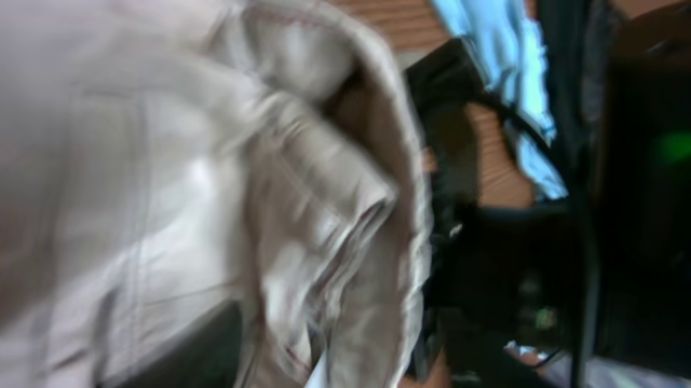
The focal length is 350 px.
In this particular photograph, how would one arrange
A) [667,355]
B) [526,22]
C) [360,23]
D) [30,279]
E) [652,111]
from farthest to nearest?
[526,22], [360,23], [30,279], [667,355], [652,111]

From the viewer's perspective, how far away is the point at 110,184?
15.6 centimetres

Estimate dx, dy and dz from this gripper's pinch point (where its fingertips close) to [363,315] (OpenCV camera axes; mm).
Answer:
(8, 19, 59)

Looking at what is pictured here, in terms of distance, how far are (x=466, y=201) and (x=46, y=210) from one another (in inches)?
7.35

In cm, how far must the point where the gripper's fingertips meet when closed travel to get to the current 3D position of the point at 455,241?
7.7

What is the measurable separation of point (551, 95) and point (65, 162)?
19.03 inches

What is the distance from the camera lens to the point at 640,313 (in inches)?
4.52

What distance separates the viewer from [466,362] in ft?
0.237

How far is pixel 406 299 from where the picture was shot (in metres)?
0.141

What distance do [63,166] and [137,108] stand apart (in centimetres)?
4.0

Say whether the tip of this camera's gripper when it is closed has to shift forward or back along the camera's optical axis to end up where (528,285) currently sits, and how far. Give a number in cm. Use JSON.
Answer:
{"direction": "forward", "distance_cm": 3.8}

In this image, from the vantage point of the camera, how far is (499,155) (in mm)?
390

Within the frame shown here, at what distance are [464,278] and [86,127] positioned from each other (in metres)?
0.177

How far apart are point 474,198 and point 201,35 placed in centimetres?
15.9

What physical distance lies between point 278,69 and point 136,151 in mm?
75

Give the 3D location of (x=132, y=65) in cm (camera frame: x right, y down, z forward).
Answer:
(-9.9, -6.0, 16.1)

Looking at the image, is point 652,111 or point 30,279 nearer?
point 652,111

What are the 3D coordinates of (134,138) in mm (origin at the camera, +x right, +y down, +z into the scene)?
(-97, -26, 159)

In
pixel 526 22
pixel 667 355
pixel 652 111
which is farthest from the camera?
pixel 526 22

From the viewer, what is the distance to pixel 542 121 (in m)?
0.421

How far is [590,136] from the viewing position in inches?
18.70

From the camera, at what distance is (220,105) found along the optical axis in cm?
17.1

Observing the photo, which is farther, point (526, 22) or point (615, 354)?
point (526, 22)

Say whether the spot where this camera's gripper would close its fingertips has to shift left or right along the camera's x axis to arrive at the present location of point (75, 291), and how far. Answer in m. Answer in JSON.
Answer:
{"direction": "left", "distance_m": 0.117}

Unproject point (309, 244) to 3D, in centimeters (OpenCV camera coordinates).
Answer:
(-1.7, 2.2, 15.6)

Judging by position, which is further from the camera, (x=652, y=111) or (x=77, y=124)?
(x=77, y=124)

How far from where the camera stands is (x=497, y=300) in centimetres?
14.0
